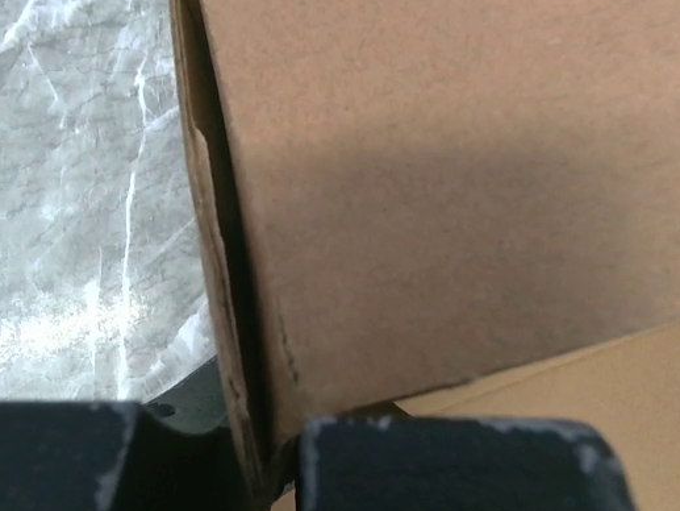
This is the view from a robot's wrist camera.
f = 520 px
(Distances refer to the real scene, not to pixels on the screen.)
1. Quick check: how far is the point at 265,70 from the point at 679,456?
23.0 cm
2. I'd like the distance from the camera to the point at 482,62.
8.0 cm
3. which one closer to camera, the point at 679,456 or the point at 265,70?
The point at 265,70
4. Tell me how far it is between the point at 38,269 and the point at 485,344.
19.4 cm
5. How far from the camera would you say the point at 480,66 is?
8.0 cm
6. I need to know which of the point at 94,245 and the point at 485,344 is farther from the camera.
The point at 94,245
